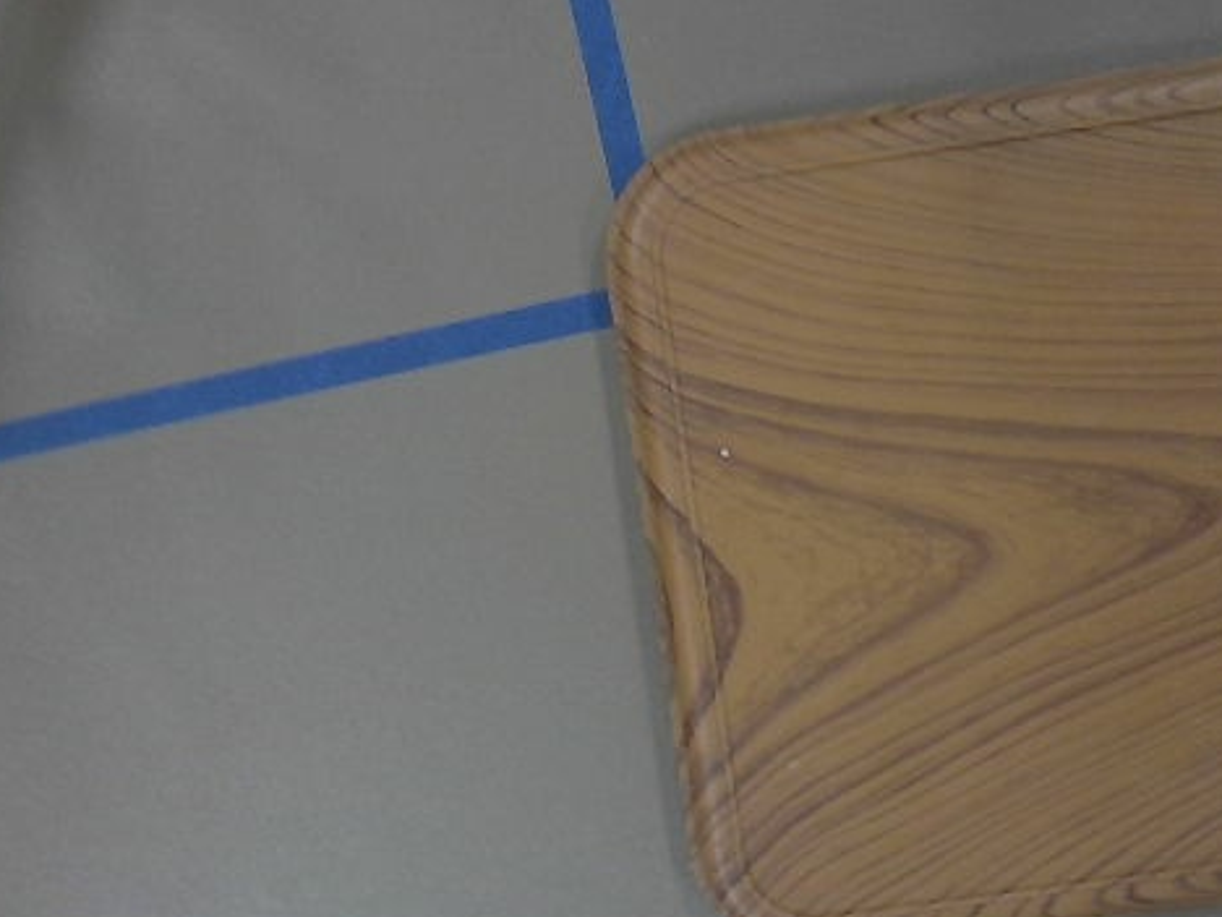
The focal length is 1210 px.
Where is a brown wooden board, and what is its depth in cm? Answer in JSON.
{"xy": [1095, 424], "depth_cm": 30.5}
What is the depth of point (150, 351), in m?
0.32
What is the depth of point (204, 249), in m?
0.32
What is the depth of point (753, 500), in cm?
30.8
